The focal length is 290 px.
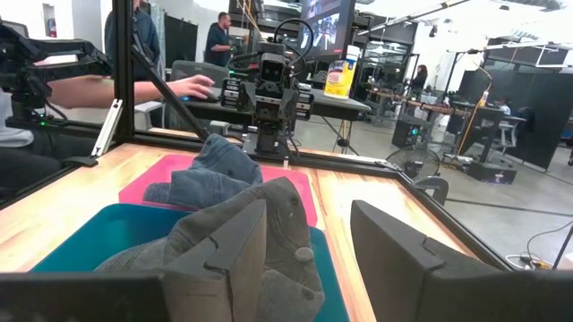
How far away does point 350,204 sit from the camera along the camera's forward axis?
609 mm

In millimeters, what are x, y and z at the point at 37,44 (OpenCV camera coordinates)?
(-568, -270, 656)

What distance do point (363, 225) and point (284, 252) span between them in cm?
12.4

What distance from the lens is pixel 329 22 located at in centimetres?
109.5

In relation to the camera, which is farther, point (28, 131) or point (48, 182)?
point (28, 131)

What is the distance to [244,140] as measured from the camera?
803mm

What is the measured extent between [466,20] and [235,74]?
5.205 metres

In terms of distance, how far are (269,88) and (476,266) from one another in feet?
1.821

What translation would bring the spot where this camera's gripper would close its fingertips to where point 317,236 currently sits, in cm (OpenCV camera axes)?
(2.6, 6.6, 22.1)

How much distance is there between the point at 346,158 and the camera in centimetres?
85.6

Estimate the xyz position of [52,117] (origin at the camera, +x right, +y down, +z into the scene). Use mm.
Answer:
(-603, -116, 741)

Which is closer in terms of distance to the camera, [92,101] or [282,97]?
[282,97]

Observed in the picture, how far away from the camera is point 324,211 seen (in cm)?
56.4

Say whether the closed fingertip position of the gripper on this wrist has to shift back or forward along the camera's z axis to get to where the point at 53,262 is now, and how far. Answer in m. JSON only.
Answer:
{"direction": "forward", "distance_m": 0.143}

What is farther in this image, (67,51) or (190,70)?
(190,70)

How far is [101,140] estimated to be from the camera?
0.658 m

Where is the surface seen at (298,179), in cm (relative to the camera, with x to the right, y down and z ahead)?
(2.4, 3.2, 54.2)

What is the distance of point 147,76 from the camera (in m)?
0.708

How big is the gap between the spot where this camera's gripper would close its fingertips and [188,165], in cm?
44.2

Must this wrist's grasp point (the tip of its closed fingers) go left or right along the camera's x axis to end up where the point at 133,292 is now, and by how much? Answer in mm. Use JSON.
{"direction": "left", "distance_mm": 29}

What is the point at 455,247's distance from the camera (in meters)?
0.506

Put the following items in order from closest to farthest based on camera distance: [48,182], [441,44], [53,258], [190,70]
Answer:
[53,258] → [48,182] → [190,70] → [441,44]

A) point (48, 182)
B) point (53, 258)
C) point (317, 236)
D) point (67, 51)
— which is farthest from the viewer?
point (67, 51)

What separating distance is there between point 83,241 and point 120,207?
0.055 metres

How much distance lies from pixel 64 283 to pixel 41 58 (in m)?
0.865

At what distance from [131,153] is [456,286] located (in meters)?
0.741

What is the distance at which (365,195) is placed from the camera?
661mm
